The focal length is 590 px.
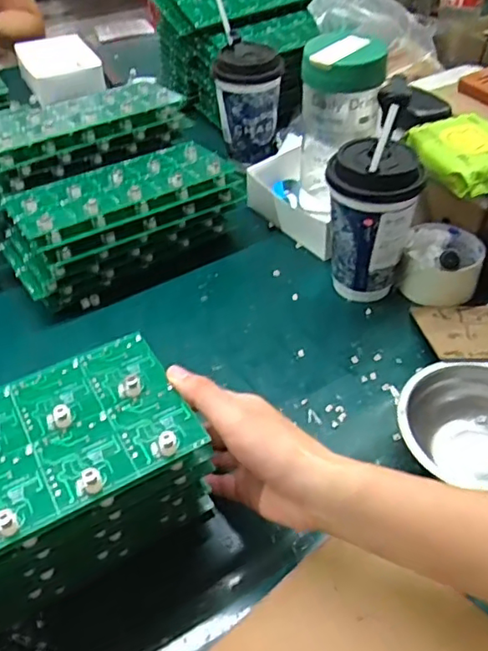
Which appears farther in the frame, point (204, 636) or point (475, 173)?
point (475, 173)

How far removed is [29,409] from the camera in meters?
0.37

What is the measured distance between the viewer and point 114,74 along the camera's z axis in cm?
112.4

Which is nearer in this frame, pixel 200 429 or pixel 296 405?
pixel 200 429

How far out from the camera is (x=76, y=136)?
65.6 cm

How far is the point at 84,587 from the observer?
0.41m

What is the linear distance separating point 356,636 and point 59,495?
194 millimetres

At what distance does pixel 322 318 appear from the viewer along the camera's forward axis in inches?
23.54

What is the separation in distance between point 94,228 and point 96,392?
0.824 feet

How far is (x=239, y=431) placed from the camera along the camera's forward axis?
0.35 meters

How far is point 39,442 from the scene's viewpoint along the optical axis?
13.77 inches

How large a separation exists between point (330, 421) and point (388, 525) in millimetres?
180

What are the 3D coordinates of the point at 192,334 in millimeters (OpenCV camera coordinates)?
(-52, 9, 595)

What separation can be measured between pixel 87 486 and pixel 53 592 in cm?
11.8

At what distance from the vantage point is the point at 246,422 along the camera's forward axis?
353mm

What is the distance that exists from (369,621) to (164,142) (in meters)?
0.57

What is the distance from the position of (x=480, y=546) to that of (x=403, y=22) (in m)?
0.77

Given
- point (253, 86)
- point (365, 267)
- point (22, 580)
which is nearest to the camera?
point (22, 580)

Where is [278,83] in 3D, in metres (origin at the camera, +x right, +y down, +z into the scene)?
(0.045, -0.316, 0.757)

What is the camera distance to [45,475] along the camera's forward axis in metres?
0.33

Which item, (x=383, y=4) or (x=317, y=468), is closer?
(x=317, y=468)

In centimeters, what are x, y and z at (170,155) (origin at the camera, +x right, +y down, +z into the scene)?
(-8.8, -20.3, 69.3)

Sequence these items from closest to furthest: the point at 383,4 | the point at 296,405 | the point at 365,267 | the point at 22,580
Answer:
the point at 22,580, the point at 296,405, the point at 365,267, the point at 383,4
